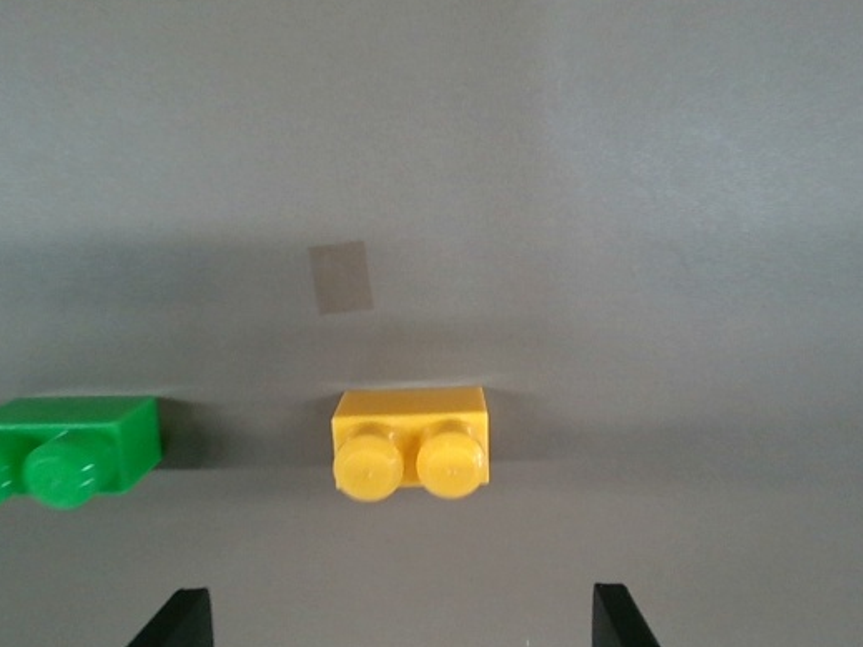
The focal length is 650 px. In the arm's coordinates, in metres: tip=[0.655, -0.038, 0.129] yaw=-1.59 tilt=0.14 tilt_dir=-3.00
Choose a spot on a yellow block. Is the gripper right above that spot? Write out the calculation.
Yellow block: pixel (398, 438)
Spot straight below the gripper: (413, 466)
Offset right in the image ≈ -0.006 m
Offset up in the image ≈ 0.007 m
Image right, in the arm's axes = (cos(yaw), sin(yaw)) = (cos(-1.59), sin(-1.59)) = (-0.019, -1.000)
Image up, in the arm's axes = (-sin(yaw), cos(yaw)) = (1.000, -0.019)
Move = offset right · image right + offset up · image up = -0.006 · (-0.019, -1.000) + 0.007 · (1.000, -0.019) = (0.007, 0.006) m
Goal = tip + move = (0.655, -0.038) + (0.007, 0.006) = (0.662, -0.032) m
Length of the move = √(0.007² + 0.006²) = 0.009 m
Lined up (within 0.02 m)? 0.009 < 0.02, so yes
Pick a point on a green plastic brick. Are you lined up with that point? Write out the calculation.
Green plastic brick: pixel (62, 451)
Spot straight below the gripper: (413, 466)
Offset right in the image ≈ -0.130 m
Offset up in the image ≈ 0.012 m
Image right, in the arm's axes = (cos(yaw), sin(yaw)) = (cos(-1.59), sin(-1.59)) = (-0.019, -1.000)
Image up, in the arm's axes = (-sin(yaw), cos(yaw)) = (1.000, -0.019)
Move = offset right · image right + offset up · image up = -0.130 · (-0.019, -1.000) + 0.012 · (1.000, -0.019) = (0.014, 0.130) m
Goal = tip + move = (0.655, -0.038) + (0.014, 0.130) = (0.669, 0.092) m
Length of the move = √(0.014² + 0.130²) = 0.131 m
Lined up (within 0.02 m)? 0.131 ≥ 0.02, so no
